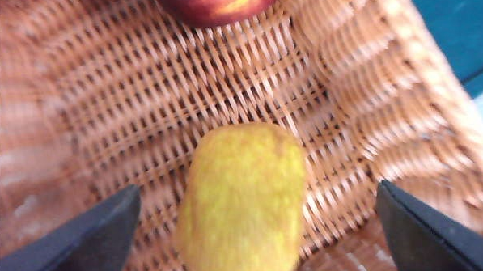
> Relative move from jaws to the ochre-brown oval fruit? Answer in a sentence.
My fingers reach the ochre-brown oval fruit once I move 0.8 cm to the left, 1.4 cm down and 1.2 cm forward.
